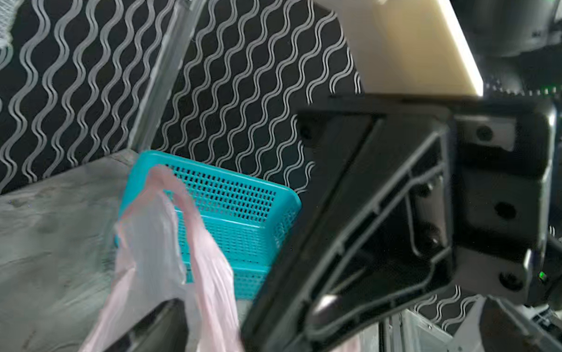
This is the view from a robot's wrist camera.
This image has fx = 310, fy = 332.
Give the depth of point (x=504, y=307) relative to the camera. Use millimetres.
Approximately 78 millimetres.
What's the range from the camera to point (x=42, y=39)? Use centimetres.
Maybe 52.3 centimetres.
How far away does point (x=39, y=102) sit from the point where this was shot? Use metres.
The depth is 0.584 metres.
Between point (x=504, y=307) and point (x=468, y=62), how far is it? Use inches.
Looks like 2.9 inches.
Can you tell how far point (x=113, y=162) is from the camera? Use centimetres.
Point (x=113, y=162) sits about 77.4 centimetres away.
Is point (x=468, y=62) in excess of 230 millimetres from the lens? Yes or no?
no
